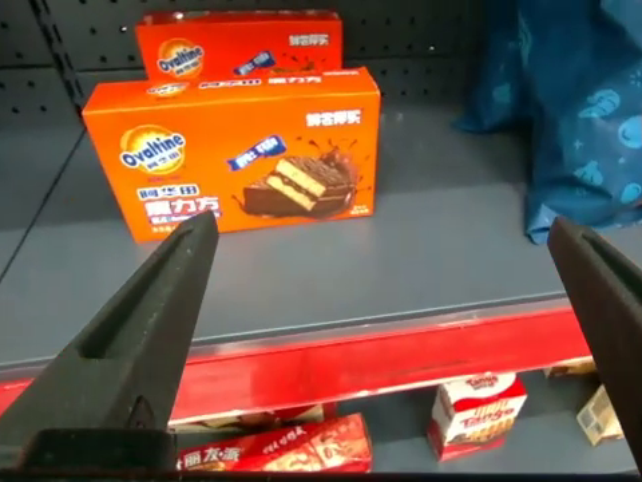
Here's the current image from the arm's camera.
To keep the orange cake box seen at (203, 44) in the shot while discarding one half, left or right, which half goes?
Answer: right
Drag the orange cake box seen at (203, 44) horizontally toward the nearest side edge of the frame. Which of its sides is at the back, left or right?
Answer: right
